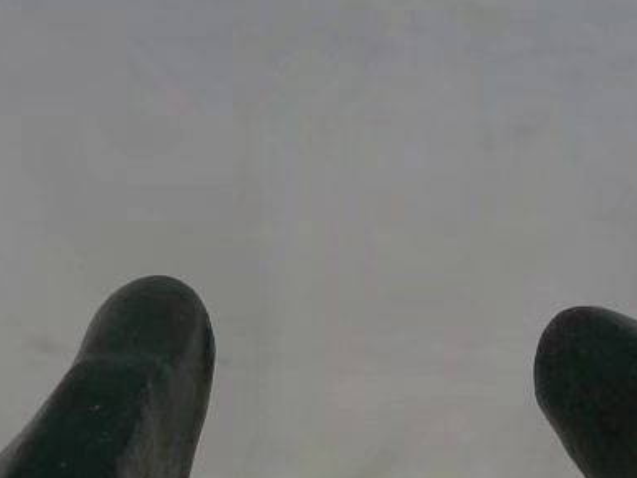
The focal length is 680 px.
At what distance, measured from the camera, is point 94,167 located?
27.1 centimetres

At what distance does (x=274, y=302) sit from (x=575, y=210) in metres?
0.156

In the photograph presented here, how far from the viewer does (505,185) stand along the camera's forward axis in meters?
0.307

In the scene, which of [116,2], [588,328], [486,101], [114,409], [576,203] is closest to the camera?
[114,409]

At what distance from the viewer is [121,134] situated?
0.263 m

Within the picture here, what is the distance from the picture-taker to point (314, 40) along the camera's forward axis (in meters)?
0.249

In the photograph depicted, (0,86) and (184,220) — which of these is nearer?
(0,86)

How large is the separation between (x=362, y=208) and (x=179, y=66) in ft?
0.335

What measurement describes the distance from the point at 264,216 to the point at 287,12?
9.3 centimetres

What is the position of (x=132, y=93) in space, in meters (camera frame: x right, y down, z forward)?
(-0.069, -0.053, 0.252)

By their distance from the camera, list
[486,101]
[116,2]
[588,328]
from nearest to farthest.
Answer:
[588,328], [116,2], [486,101]

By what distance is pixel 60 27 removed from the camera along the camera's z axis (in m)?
0.233

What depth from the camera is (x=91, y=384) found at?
0.225 ft

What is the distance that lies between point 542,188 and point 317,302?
124 millimetres

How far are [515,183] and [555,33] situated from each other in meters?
0.071

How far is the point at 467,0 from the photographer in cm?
24.7

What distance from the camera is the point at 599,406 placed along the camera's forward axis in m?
0.084

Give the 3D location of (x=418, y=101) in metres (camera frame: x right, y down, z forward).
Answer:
(0.039, -0.055, 0.272)

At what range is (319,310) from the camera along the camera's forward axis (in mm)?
349

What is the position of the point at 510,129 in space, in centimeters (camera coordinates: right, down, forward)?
(8.1, -4.6, 28.7)

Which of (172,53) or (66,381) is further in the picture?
(172,53)

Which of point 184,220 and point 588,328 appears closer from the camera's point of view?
point 588,328

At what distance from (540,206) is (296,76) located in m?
0.138
